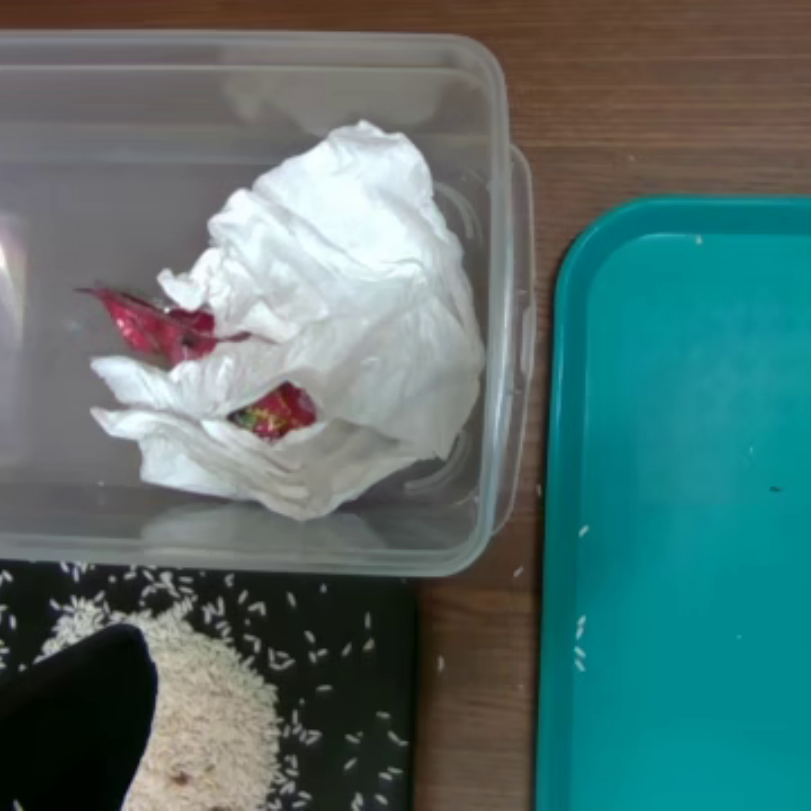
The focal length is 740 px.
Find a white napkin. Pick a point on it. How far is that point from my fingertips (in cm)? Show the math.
Where the fingertips would meet: pixel (499, 667), depth ≈ 9.5 cm
White napkin: pixel (327, 273), depth ≈ 32.4 cm
Ahead = object depth - fingertip depth = 32.4 - 9.5 = 22.9 cm
Right of the fingertips ≈ -7.8 cm
Down from the fingertips ≈ -9.3 cm
Distance = √(ahead² + right² + down²) = √(22.9² + (-7.8)² + (-9.3)²) = 25.9 cm
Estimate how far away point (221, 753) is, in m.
0.347
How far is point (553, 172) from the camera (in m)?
0.347
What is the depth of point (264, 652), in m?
0.349
